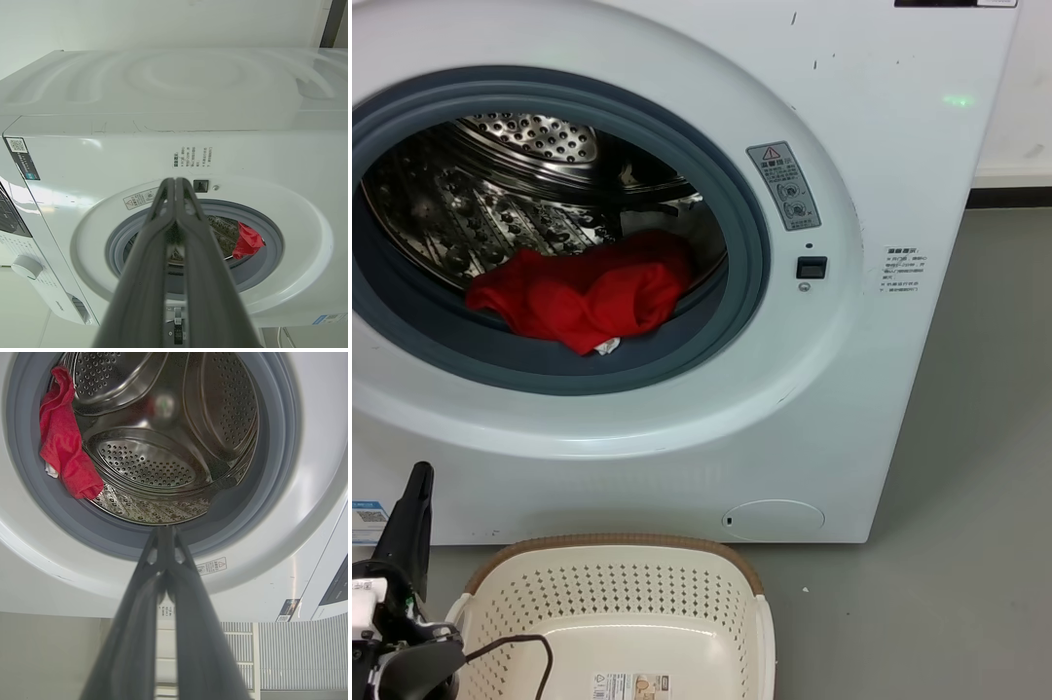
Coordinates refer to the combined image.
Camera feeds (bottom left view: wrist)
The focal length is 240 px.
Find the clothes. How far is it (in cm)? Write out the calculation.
Location: (64, 444)
Edges: (48, 391), (80, 498)
Size in the image = sqrt((80 - 48)**2 + (498 - 391)**2) = 112 px
Real size ~ 15.3 cm
Depth = focal length * real size / size in the image = 240 * 15.3 / 112 = 32.8 cm
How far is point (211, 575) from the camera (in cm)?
40.2
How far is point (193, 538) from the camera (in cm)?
37.8
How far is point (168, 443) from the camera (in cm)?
66.8
